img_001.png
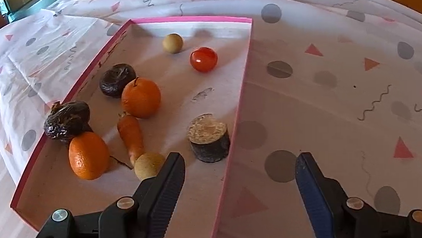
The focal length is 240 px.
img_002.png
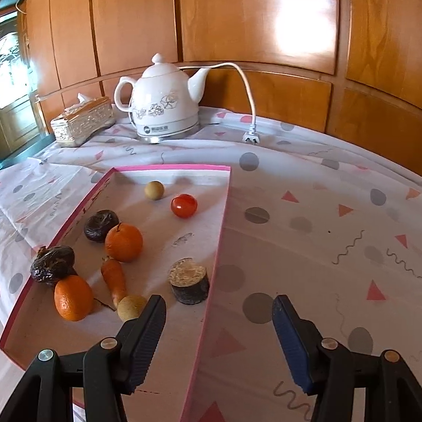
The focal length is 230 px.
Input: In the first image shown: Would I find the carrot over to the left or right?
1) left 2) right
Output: 1
